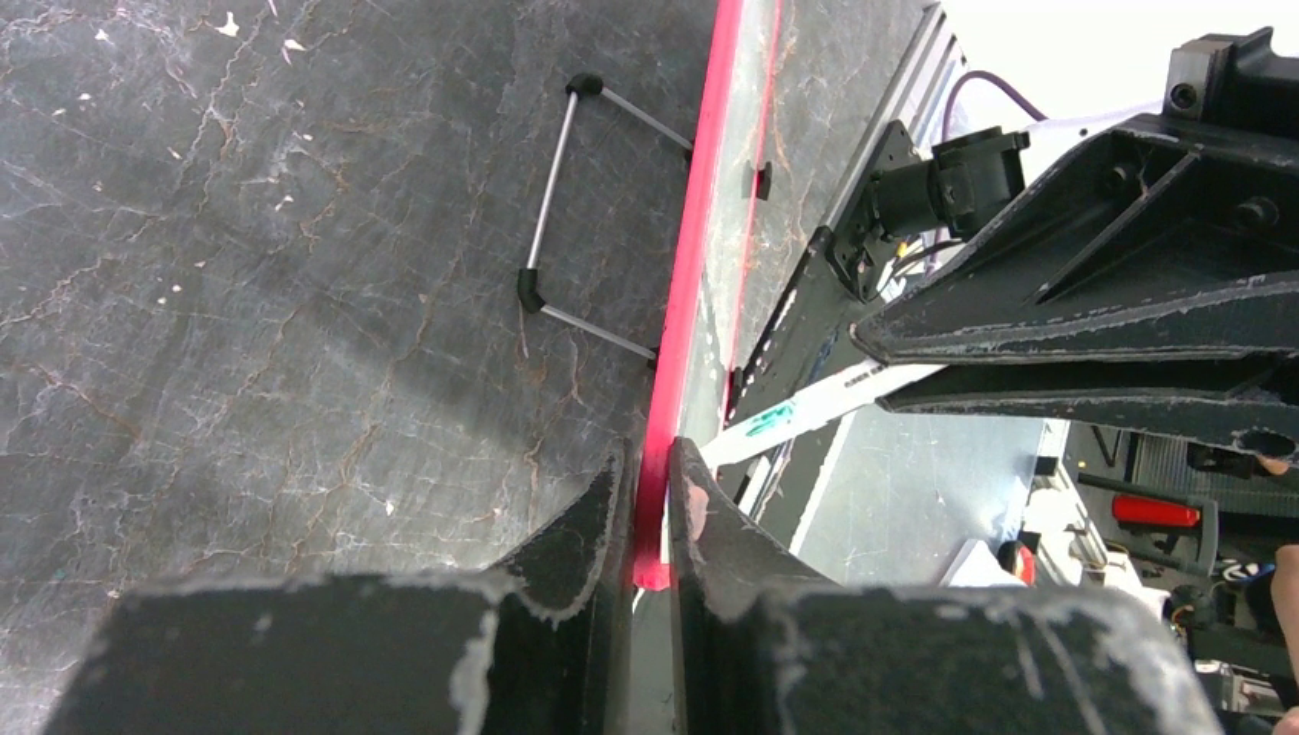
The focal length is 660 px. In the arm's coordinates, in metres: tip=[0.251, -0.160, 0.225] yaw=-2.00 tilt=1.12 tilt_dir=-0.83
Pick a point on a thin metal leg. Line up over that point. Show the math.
Thin metal leg: at (610, 95)
Where the gripper would land: (368, 443)
Error right in the image ≈ 0.140 m
Error up in the image ≈ 0.220 m
Image right, in the arm's axes = (cos(yaw), sin(yaw)) = (cos(-2.00), sin(-2.00)) = (-0.416, -0.909)
Image up, in the arm's axes = (-sin(yaw), cos(yaw)) = (0.909, -0.416)
Move = error right × image right + error up × image up = 0.140 × (-0.416, -0.909) + 0.220 × (0.909, -0.416) = (0.142, -0.219) m
Goal = tip + move = (0.251, -0.160) + (0.142, -0.219) = (0.393, -0.379) m
Length of the move = √(0.142² + (-0.219)²) = 0.261 m
Lined up before moving (within 0.02 m)? 0.261 ≥ 0.02, so no
